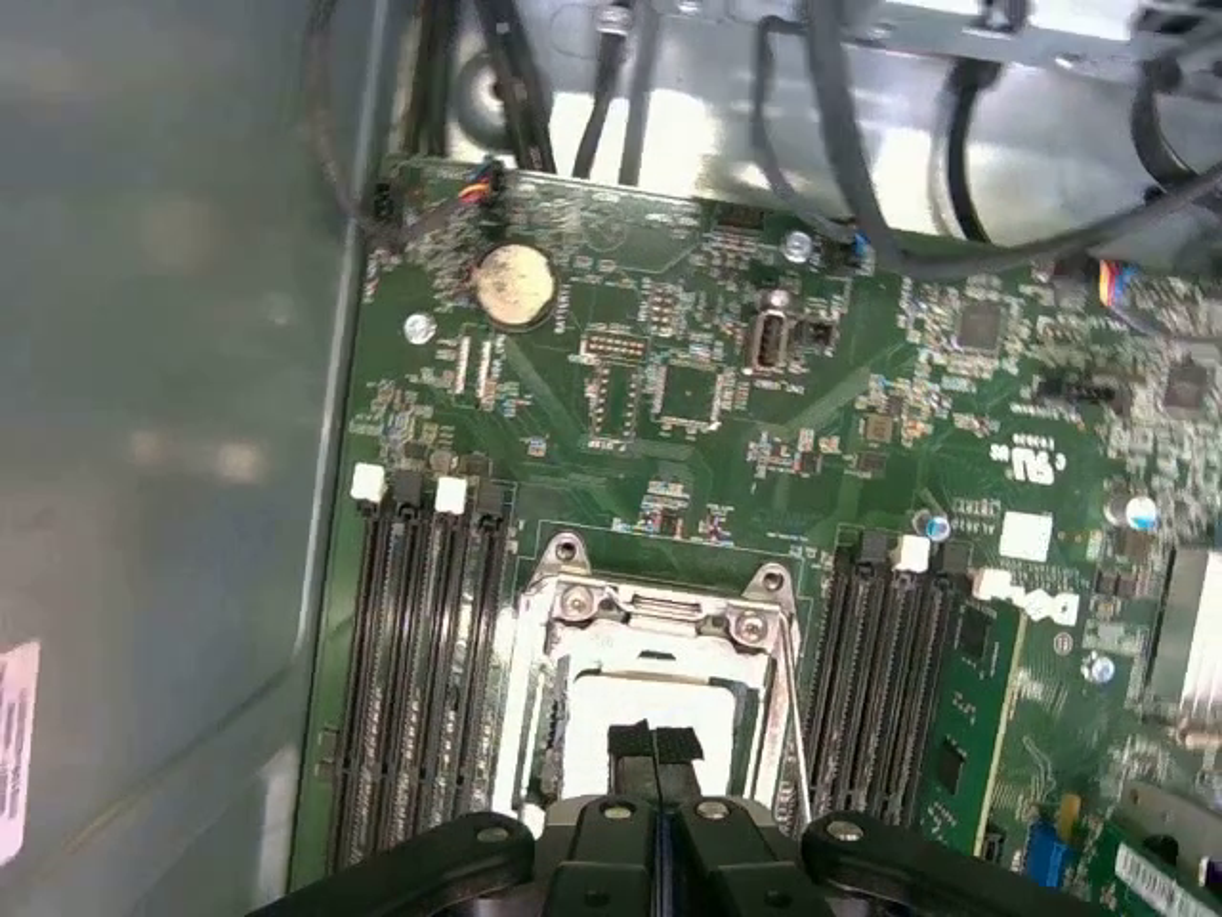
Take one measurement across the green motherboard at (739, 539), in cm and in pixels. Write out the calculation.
True span ≈ 23.0 cm
Endpoints: (333, 526), (1171, 553)
Apparent span = √((1171 − 333)² + (553 − 526)²) = 838 px
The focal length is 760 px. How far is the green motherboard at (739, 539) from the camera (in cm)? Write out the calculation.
Distance = focal length × true span ÷ apparent span = 760 × 23.0 ÷ 838 = 20.9 cm
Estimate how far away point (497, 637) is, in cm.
20.5
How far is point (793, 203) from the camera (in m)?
0.210
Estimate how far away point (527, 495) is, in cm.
20.4
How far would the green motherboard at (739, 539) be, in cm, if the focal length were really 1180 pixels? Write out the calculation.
Distance = focal length × true span ÷ apparent span = 1180 × 23.0 ÷ 838 = 32.4 cm
